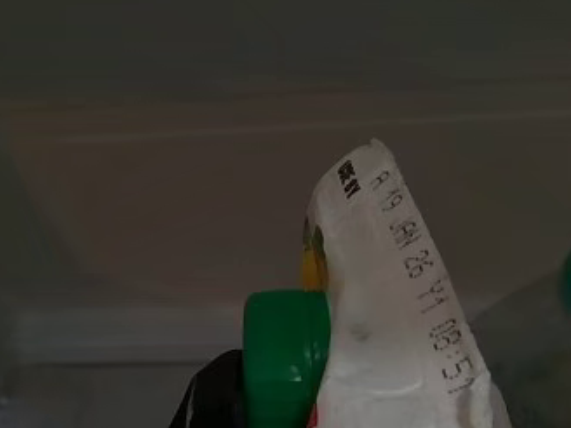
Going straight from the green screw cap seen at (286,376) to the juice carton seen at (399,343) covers 1.4 centimeters.
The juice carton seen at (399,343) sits 7.5 centimeters from the camera.
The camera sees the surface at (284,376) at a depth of 8.1 centimeters.
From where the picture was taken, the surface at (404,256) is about 8.3 centimeters away.
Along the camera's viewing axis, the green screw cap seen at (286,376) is 8.1 centimeters out.
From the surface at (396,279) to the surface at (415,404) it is 1.6 centimeters.
